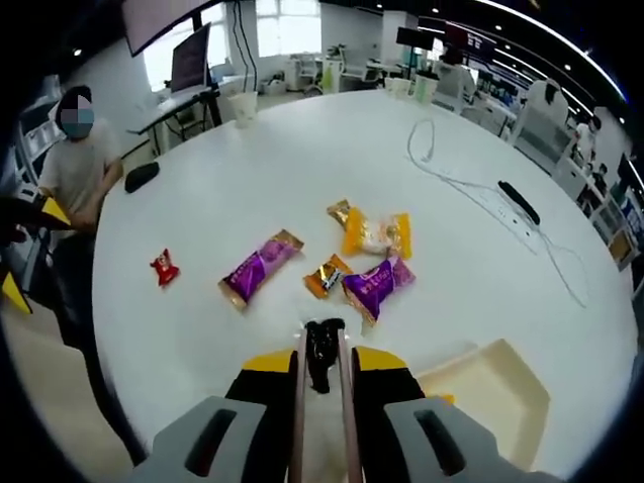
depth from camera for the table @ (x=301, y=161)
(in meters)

Somewhere near 0.330m.

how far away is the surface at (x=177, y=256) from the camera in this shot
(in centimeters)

Around 21.7cm.

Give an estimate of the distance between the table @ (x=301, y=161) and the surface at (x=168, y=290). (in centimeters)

26.9cm or so.

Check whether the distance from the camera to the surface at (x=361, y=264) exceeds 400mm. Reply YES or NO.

NO

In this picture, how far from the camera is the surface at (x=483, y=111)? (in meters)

1.443m or so.

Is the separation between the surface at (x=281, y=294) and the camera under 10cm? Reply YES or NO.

NO

